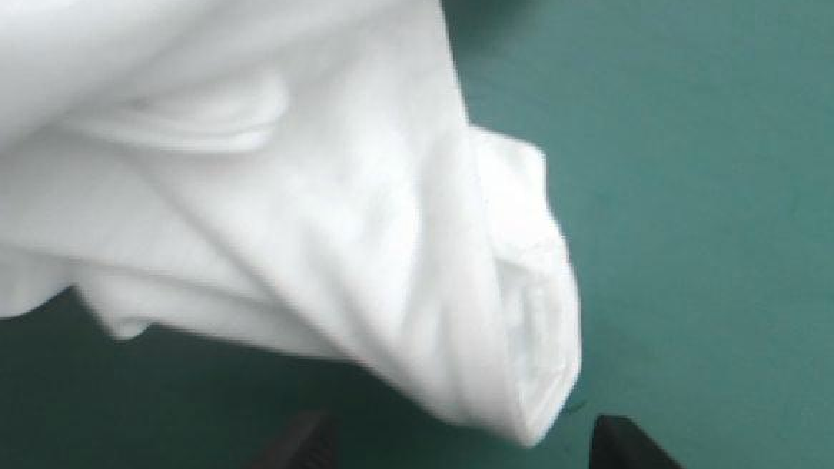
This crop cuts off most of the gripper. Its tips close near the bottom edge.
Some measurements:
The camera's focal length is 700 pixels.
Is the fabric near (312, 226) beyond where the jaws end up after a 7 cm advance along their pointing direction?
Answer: No
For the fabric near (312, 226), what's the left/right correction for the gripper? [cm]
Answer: Left: 3 cm
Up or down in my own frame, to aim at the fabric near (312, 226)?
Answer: Up
